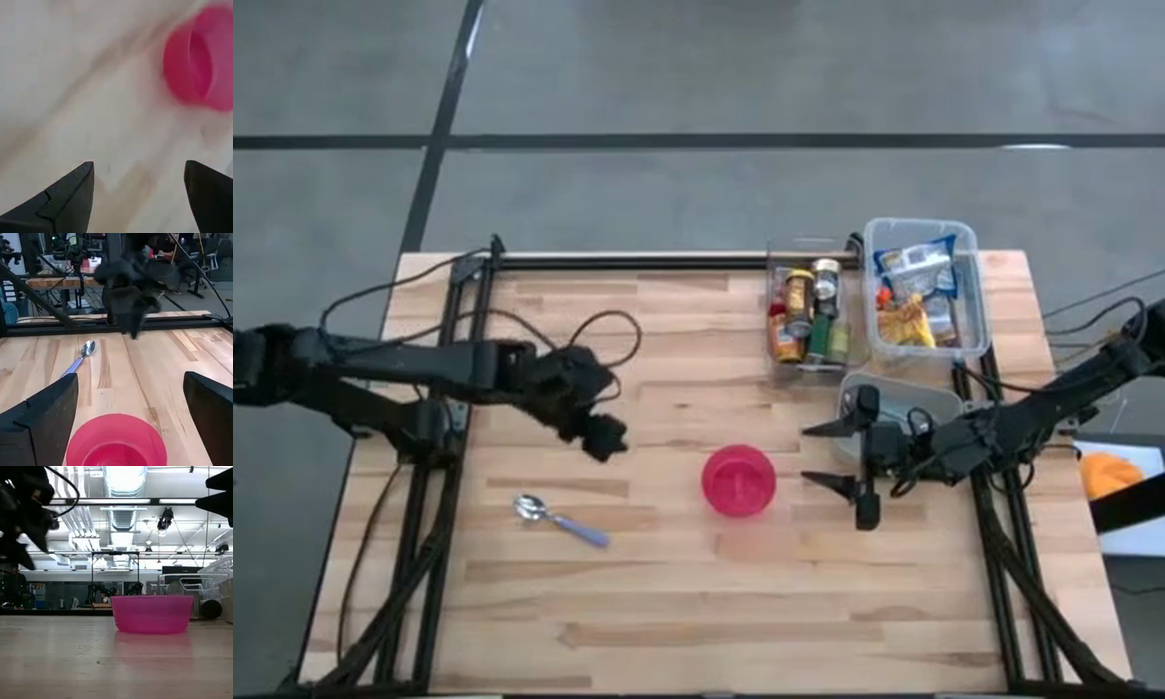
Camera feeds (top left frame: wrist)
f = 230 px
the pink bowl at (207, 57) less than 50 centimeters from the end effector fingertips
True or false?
true
